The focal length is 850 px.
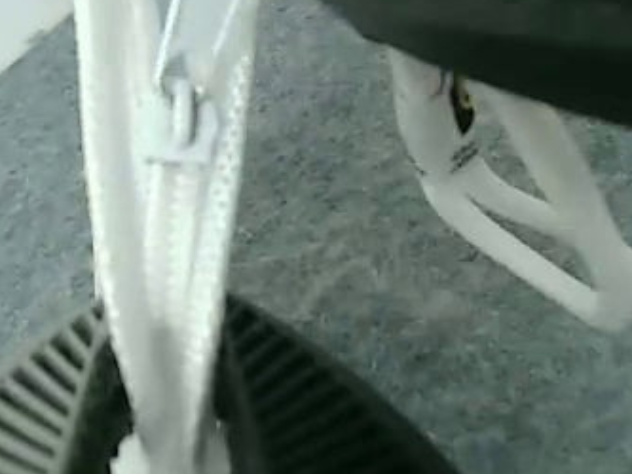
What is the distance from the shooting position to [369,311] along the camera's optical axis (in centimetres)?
27.0

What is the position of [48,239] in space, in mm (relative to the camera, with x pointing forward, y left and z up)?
(328, 105, -2)

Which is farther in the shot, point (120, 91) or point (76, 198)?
point (76, 198)

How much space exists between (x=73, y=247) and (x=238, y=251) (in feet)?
0.236

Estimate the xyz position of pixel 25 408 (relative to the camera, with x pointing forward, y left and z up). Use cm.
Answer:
(9.5, 3.2, -1.9)

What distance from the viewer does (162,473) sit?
4.80 inches

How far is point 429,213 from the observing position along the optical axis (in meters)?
0.281

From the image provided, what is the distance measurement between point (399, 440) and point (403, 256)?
0.184 metres

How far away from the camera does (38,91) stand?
1.226 feet

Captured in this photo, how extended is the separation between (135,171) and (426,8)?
0.051 metres

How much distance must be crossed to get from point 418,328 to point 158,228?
0.159 metres

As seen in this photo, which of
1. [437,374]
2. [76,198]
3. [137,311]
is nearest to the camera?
[137,311]

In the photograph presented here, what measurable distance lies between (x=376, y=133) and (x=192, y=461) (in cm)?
19.6

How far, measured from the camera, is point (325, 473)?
0.089 metres

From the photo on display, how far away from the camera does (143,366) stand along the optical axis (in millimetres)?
113

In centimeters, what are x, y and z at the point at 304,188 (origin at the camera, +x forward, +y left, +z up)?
(29.9, 0.4, 1.7)

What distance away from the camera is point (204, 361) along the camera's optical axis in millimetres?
113

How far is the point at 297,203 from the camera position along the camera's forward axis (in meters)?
0.297

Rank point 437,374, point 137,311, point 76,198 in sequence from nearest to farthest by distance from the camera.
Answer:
point 137,311, point 437,374, point 76,198

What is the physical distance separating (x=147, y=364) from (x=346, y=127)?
0.203m

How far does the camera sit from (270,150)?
31.2 centimetres

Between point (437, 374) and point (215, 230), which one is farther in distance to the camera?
point (437, 374)

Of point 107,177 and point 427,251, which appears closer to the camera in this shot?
point 107,177
